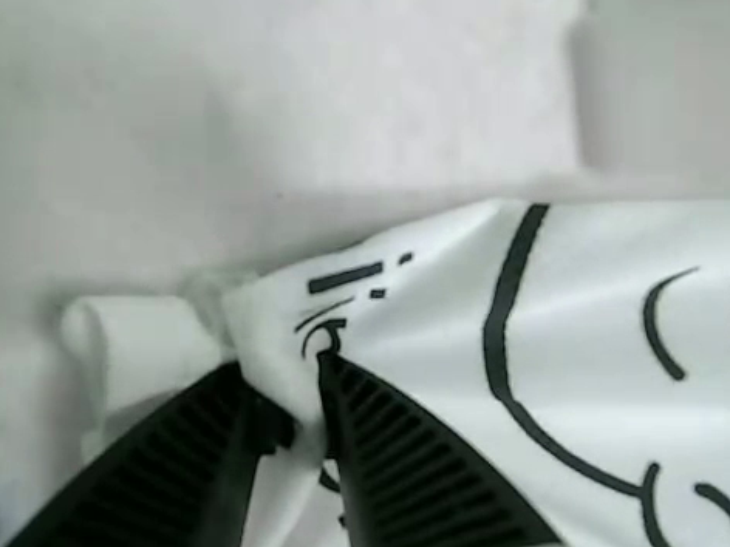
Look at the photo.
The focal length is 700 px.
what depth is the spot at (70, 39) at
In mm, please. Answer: roughly 125 millimetres
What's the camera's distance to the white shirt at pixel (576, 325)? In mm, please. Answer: roughly 143 millimetres
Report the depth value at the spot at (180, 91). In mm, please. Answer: roughly 131 millimetres
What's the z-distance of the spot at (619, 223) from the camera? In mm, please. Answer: roughly 142 millimetres
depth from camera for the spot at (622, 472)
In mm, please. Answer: roughly 155 millimetres
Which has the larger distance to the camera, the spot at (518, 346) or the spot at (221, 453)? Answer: the spot at (518, 346)
